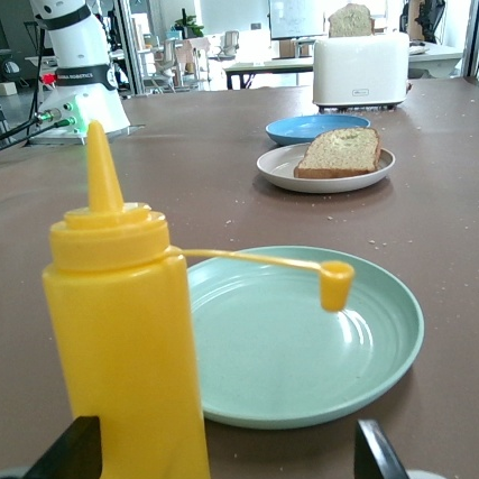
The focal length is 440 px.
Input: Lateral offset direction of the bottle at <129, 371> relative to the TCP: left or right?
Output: Pretty sure it's left.
